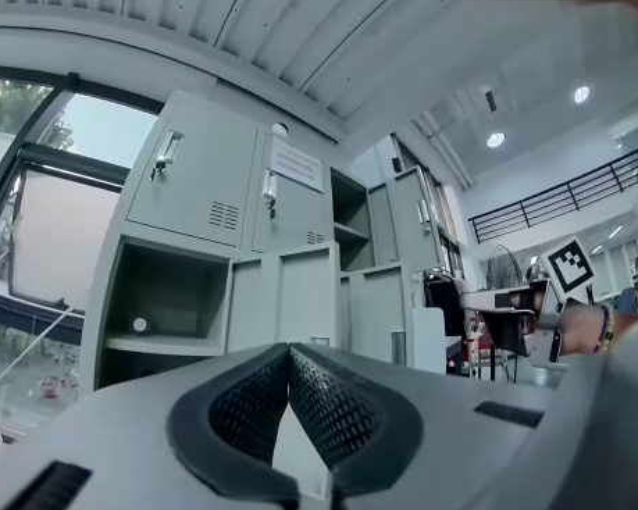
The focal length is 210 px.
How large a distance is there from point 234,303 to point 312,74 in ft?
5.660

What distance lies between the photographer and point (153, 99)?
98.5cm

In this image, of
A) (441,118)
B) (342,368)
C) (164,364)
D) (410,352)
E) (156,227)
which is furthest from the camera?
(441,118)

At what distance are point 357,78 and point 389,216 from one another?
1.290 m

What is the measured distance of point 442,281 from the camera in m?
2.179

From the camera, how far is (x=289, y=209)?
2.019 ft

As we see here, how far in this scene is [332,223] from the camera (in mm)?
732

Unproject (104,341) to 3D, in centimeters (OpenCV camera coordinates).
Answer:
(-41.1, 18.2, 27.3)

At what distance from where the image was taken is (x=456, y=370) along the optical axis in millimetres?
1589

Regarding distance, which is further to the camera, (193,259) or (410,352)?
(193,259)

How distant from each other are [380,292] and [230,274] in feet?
1.177

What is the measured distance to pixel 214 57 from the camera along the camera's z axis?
0.948 meters

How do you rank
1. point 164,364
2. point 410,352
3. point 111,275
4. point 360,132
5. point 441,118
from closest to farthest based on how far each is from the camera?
1. point 111,275
2. point 410,352
3. point 164,364
4. point 360,132
5. point 441,118

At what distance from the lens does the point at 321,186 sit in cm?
73.8

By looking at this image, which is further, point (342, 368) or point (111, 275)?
point (111, 275)

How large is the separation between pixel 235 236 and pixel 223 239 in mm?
33

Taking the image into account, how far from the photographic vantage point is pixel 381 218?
0.900 meters

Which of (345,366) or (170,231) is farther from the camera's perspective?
(170,231)

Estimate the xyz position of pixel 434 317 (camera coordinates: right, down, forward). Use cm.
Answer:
(60.8, 32.8, 104.8)

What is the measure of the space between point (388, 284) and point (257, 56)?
67.52 inches

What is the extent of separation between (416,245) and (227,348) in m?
0.705

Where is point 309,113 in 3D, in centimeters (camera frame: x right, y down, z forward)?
(-4.7, -111.5, 145.6)

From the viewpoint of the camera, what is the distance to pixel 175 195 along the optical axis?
15.59 inches
